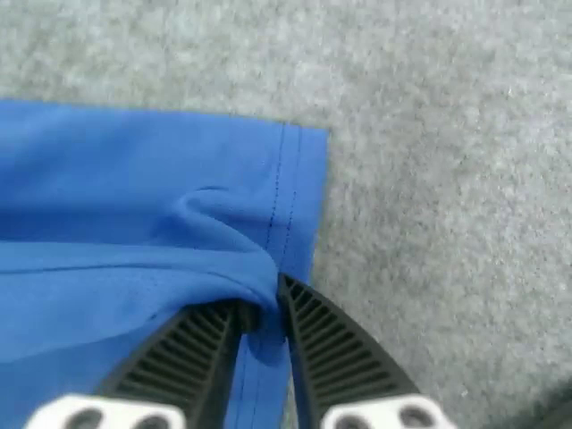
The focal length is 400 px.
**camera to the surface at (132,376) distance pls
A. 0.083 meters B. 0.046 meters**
A. 0.083 meters

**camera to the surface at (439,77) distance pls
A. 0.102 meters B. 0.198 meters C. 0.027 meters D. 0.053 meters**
B. 0.198 meters

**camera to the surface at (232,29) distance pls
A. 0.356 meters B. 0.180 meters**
B. 0.180 meters

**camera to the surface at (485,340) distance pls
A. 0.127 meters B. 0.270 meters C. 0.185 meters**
C. 0.185 meters

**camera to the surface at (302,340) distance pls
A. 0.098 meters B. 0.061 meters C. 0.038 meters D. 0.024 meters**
A. 0.098 meters

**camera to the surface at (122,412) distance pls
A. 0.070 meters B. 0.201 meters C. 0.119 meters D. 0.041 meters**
A. 0.070 meters

